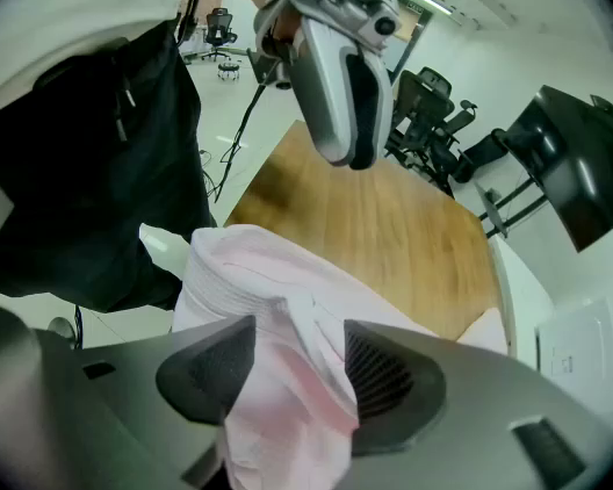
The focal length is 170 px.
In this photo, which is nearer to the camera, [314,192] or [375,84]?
[375,84]

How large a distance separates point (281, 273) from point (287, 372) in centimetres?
10.1

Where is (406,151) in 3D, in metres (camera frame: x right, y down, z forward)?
(1.300, -1.180, 1.905)

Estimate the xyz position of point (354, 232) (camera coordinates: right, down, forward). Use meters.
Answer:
(0.071, -0.018, 0.253)

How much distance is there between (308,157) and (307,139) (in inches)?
2.42

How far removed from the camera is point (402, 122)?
1.404 m

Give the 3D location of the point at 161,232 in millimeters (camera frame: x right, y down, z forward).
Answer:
(-833, -63, 826)

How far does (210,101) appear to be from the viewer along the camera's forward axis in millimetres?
1512

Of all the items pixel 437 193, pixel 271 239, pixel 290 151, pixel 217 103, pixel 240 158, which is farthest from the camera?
pixel 217 103

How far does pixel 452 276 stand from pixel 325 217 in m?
0.255

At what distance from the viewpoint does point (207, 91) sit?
5.269 feet

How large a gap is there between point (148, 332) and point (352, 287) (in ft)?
3.372

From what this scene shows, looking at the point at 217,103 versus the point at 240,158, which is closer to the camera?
the point at 240,158

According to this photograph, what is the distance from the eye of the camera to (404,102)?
1.187 m

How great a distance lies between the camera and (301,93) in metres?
0.077

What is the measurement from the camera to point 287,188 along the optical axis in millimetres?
258

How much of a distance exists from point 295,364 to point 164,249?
102.2cm

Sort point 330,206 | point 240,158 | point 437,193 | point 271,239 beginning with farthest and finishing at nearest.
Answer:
point 240,158 > point 437,193 > point 330,206 > point 271,239

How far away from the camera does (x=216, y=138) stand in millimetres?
1260

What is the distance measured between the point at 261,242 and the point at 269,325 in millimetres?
90

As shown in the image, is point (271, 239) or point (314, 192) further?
point (314, 192)

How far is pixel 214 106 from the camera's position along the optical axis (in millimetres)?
1482

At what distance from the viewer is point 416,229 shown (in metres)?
0.293
